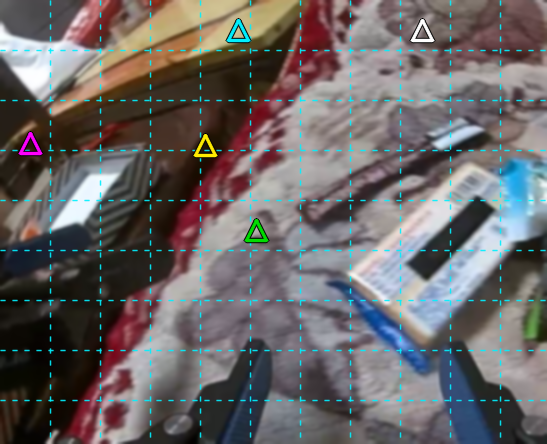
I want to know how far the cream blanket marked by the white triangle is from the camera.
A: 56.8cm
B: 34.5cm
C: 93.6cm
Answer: B
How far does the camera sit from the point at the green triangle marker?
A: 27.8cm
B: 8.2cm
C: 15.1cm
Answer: A
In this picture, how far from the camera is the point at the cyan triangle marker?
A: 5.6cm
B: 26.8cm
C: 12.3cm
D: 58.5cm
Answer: D
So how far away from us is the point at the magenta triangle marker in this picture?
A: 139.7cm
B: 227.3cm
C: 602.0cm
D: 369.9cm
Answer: A
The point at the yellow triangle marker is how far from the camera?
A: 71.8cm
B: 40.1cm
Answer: B
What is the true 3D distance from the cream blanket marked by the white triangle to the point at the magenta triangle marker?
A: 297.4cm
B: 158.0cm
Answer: B
